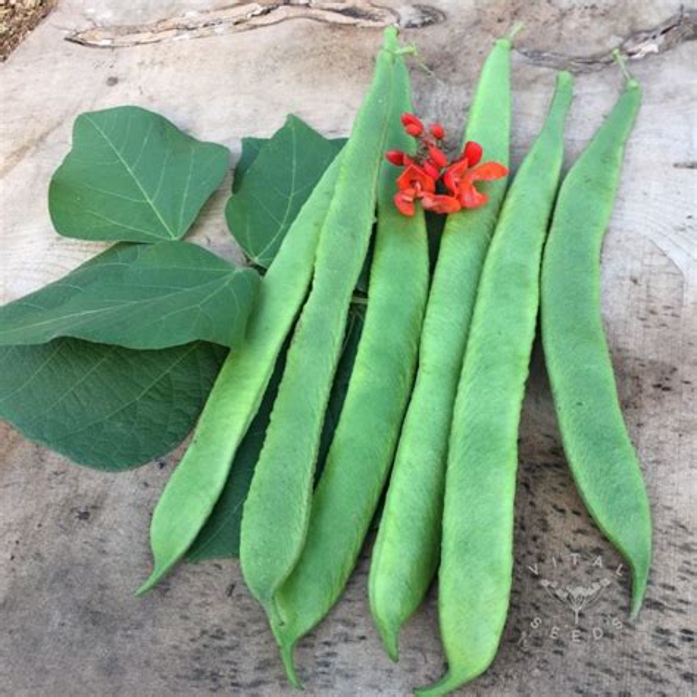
width across the red flower cluster at <438, 172>: 4.5 cm
true width of the green bean pod at <362, 405>: 2.1 cm
the flower petal at <487, 172> measured length: 1.8 cm
depth to the red flower cluster at <438, 172>: 54.4 cm
spatial distance the green bean pod at <362, 405> to the red flower cluster at <438, 172>: 11.9 cm
the green bean pod at <362, 405> span: 22.4 cm
